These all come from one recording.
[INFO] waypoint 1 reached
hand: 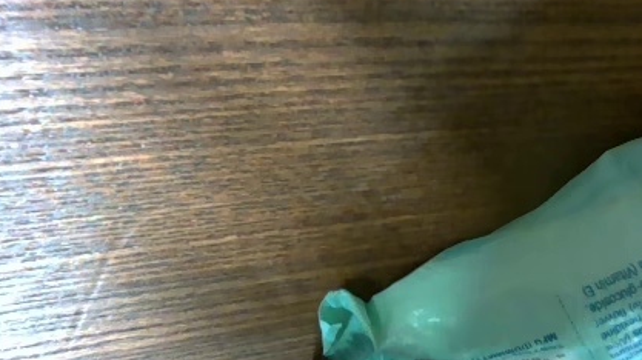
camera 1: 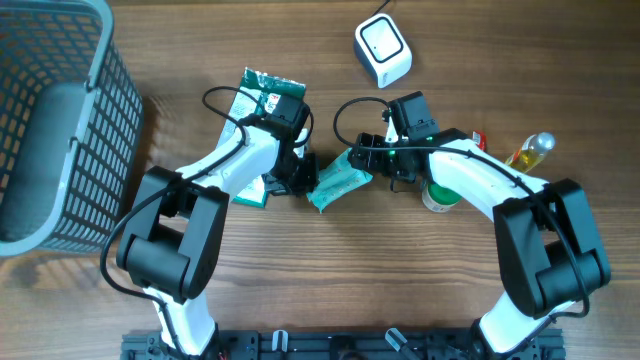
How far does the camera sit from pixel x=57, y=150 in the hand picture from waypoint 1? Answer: approximately 0.071 m
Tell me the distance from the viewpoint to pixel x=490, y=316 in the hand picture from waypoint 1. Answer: approximately 0.075 m
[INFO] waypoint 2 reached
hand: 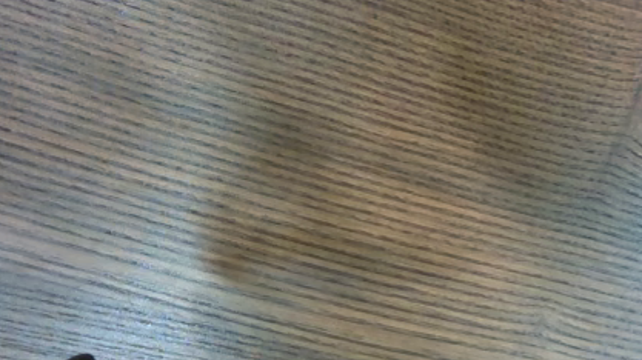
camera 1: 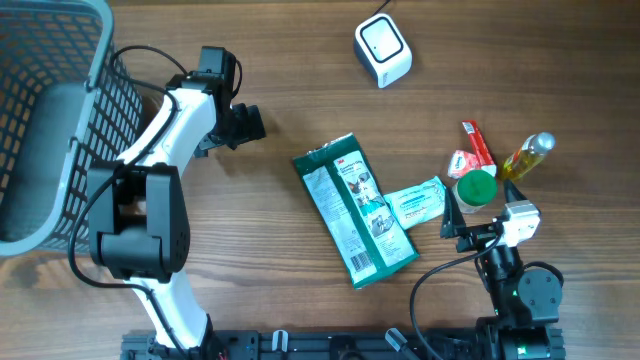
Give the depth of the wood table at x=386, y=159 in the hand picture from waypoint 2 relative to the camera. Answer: approximately 0.120 m
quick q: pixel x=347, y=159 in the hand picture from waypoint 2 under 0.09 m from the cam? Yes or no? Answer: no
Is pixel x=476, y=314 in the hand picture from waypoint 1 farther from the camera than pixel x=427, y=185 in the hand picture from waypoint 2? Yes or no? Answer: no
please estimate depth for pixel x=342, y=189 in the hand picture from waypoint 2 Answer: approximately 0.123 m
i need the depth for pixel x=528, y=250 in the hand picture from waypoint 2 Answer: approximately 0.121 m
